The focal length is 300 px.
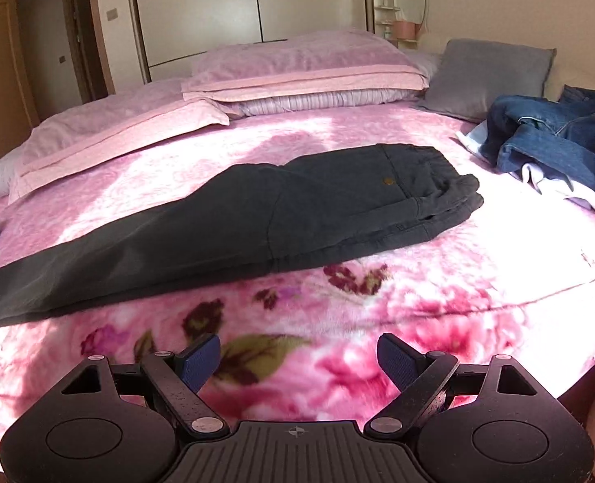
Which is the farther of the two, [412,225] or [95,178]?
[95,178]

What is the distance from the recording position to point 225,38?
1793mm

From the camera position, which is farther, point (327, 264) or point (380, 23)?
point (380, 23)

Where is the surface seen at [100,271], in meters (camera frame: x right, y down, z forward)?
(-0.235, 0.031, 0.308)

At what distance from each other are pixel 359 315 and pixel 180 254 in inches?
7.81

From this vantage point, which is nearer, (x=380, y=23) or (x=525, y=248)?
(x=525, y=248)

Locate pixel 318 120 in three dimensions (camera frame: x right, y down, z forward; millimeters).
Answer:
(56, -333, 787)

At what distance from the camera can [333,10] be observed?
1.797m

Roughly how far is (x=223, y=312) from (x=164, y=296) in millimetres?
74

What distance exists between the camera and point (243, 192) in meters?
0.406

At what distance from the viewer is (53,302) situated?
27.6 cm

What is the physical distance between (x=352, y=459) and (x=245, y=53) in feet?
3.314

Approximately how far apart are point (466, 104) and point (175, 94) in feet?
2.727

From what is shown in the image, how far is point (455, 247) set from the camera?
0.316 m

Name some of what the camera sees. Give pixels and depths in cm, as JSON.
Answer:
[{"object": "trousers", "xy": [256, 215], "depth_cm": 36.3}, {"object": "grey cushion", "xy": [489, 78], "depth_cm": 66.1}]

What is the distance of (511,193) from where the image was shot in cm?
41.8

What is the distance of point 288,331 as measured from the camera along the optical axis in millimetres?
245

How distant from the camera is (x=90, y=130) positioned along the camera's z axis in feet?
2.235
